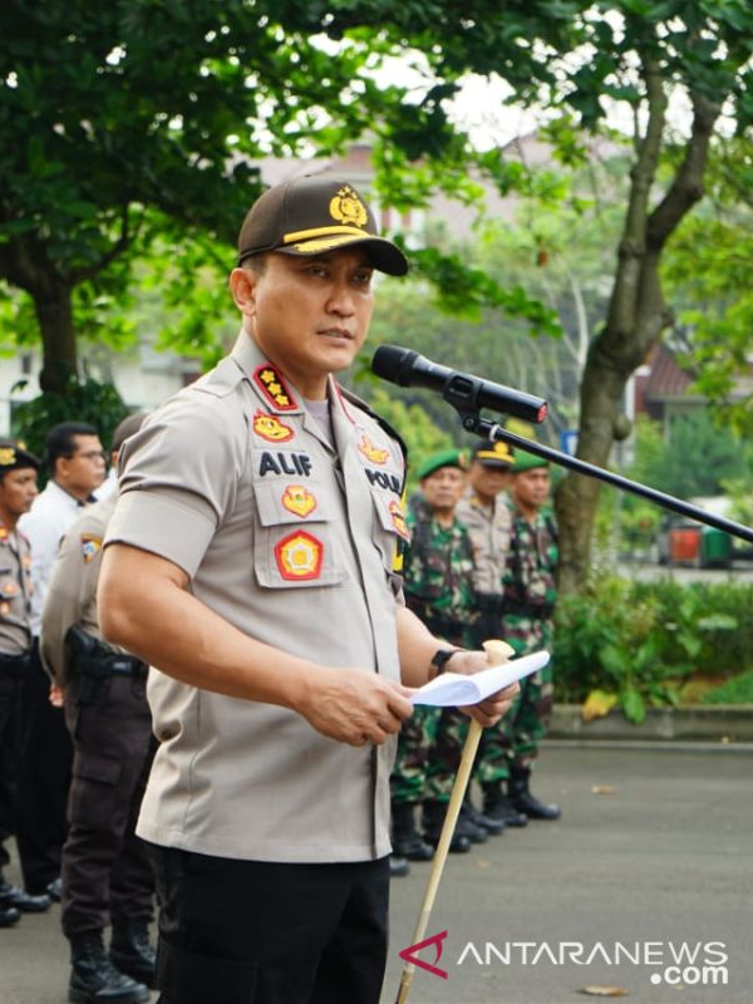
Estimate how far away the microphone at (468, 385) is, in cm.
353.7
